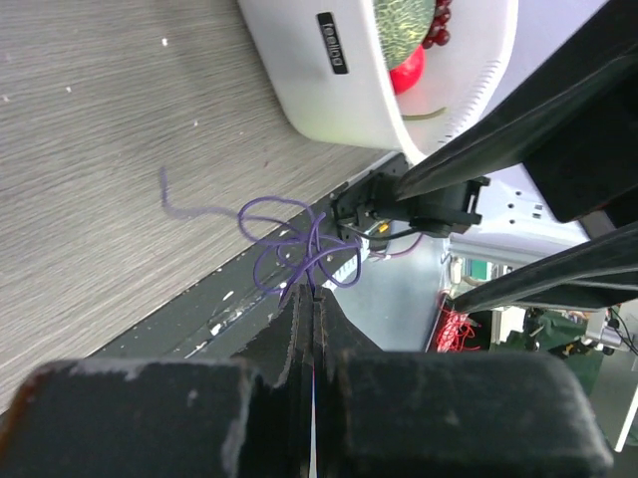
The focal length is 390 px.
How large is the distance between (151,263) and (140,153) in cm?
8.5

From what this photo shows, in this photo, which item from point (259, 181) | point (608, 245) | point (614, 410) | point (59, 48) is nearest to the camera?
point (608, 245)

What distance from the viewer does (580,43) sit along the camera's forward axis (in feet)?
0.444

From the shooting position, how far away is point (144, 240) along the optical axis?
11.89 inches

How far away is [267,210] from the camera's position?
40.4cm

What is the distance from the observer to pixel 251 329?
0.411 metres

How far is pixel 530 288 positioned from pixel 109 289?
10.82 inches

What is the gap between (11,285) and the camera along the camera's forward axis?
0.237m

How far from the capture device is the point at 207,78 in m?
0.322

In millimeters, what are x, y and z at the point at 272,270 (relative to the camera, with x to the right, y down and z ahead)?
(-51, 32, 426)

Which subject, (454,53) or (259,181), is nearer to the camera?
(259,181)

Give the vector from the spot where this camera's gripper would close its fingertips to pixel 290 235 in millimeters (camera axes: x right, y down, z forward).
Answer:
(-30, -25, 290)

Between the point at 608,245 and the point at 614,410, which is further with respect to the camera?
the point at 614,410

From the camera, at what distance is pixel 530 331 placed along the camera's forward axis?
1323 mm

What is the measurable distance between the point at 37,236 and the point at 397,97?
38.9 centimetres

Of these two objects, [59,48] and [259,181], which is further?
[259,181]

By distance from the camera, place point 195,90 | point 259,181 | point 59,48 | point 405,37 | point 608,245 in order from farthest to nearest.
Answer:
1. point 259,181
2. point 405,37
3. point 195,90
4. point 59,48
5. point 608,245

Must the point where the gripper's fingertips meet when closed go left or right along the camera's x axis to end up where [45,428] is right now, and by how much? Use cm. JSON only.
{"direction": "left", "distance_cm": 1.8}

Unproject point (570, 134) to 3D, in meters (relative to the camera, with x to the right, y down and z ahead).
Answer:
(0.109, -0.046, 0.169)

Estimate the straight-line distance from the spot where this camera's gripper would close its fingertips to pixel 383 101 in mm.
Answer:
189

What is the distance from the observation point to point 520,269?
0.137 metres

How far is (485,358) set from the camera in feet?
0.111

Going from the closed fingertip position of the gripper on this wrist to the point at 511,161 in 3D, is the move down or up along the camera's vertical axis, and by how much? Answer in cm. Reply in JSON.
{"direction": "up", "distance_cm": 5.5}

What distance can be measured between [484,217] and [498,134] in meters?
0.352

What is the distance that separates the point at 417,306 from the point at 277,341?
73.2 centimetres

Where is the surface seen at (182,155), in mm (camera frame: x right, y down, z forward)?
(-111, -69, 316)

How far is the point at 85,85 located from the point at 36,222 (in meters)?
0.094
